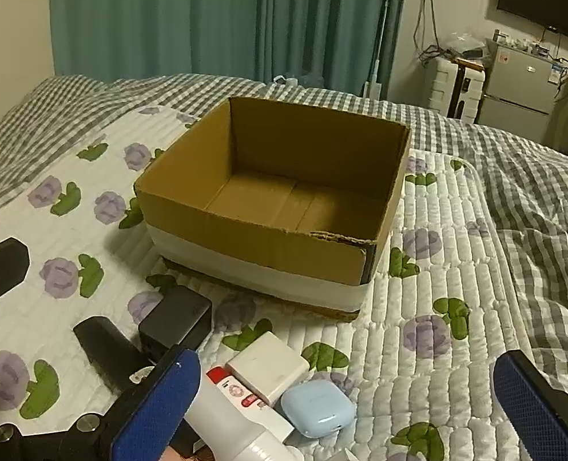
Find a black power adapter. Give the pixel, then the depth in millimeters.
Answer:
(176, 321), 280 millimeters

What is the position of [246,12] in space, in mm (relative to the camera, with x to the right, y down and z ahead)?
(-297, -1368, 1919)

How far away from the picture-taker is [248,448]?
0.554ft

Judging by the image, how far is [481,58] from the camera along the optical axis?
145.8 cm

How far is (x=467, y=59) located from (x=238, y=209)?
1.661 m

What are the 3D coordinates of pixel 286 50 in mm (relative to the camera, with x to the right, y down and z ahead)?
(-28, -1213, 2173)

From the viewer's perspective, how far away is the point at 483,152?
513 millimetres

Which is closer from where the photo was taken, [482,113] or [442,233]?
[442,233]

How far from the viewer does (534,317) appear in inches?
9.07

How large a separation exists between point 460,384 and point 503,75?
1812 mm

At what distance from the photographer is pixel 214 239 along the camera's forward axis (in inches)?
11.11

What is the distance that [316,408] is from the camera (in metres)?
0.238

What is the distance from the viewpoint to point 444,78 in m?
1.532

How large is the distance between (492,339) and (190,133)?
34.7cm

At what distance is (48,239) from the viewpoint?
302mm

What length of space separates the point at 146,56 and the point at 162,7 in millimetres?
223

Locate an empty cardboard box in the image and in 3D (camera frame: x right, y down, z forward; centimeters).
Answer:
(258, 257), at (-2.0, 2.1, 27.7)

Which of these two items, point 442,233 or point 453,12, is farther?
point 453,12

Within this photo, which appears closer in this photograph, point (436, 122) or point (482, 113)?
point (436, 122)

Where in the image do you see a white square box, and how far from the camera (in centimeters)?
[267,364], 26.5 centimeters

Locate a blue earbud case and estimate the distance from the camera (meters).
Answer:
[318, 407], 0.238 meters

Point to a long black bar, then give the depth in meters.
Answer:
(106, 352), 0.246 meters
